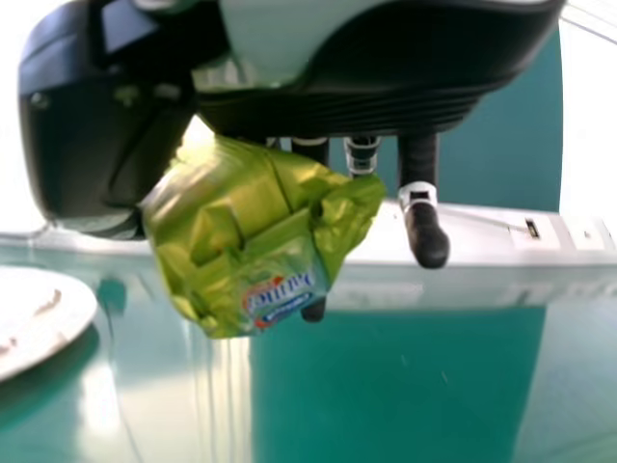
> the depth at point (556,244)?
61.1 centimeters.
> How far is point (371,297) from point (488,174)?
41.4 centimeters.
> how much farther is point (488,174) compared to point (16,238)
17.5 centimeters.
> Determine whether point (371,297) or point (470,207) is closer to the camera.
Point (371,297).
